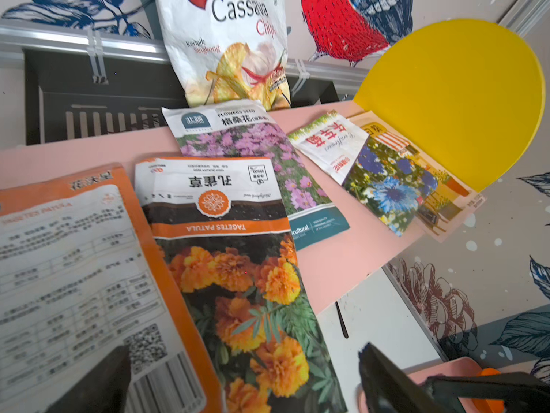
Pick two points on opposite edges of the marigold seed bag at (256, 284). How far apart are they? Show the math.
Actual size ≈ 7.2 cm
Opposite edges: (186, 304), (299, 272)
Size in pixels = √((299 − 186)² + (304 − 272)²) = 117 px
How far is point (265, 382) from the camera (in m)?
0.123
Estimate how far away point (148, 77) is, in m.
0.305
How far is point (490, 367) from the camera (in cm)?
60.0
